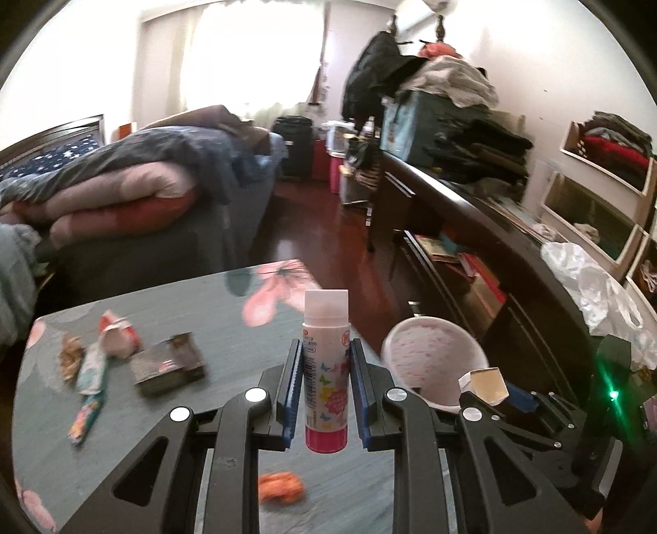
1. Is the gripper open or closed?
The gripper is closed around a white tube with a pink base.
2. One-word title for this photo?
Bedroom
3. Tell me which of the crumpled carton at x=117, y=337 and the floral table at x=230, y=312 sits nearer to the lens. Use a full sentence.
Comparing the crumpled carton at x=117, y=337 and the floral table at x=230, y=312, the smaller distance from the camera belongs to the crumpled carton.
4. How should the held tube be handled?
Grip gently and keep upright
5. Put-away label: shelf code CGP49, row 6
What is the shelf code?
CGP49
